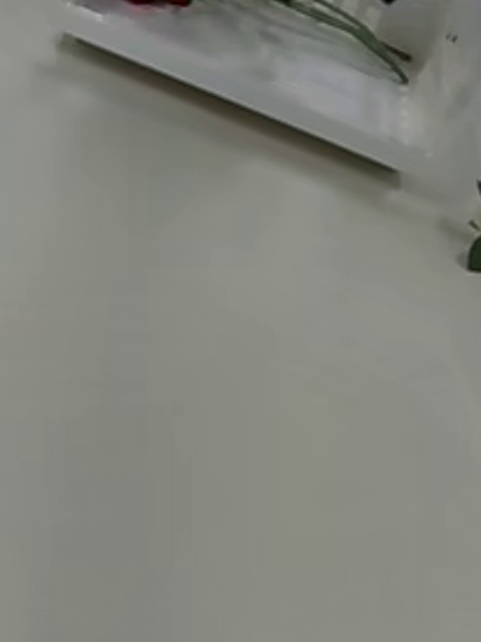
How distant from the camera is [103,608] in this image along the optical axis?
41.1 cm

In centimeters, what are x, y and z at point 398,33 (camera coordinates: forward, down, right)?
(95.8, -28.9, 16.0)

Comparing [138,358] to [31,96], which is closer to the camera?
[138,358]

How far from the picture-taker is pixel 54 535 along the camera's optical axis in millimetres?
430

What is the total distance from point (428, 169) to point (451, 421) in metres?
0.258

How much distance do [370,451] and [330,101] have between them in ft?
1.327

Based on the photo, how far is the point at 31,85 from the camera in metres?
0.700

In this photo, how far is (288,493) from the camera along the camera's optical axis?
502 mm

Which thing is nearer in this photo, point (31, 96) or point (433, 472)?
point (433, 472)

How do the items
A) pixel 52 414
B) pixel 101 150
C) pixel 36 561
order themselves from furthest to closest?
pixel 101 150 > pixel 52 414 > pixel 36 561

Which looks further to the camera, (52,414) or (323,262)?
(323,262)

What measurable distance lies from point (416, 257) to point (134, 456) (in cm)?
33.5

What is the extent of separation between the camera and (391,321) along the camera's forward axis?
65.3 centimetres

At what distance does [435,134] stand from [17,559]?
0.555 meters

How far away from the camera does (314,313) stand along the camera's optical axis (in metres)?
0.626

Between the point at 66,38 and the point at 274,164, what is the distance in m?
0.198

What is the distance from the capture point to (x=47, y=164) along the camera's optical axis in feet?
2.093

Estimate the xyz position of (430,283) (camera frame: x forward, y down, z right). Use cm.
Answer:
(70.5, -2.8, 14.5)

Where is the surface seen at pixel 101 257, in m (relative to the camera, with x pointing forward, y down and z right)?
(0.588, -0.039, -0.088)

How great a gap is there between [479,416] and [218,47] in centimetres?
41.6

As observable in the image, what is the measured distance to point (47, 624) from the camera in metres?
0.396

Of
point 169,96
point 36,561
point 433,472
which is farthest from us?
point 169,96

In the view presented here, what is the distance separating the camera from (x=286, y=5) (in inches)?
37.45
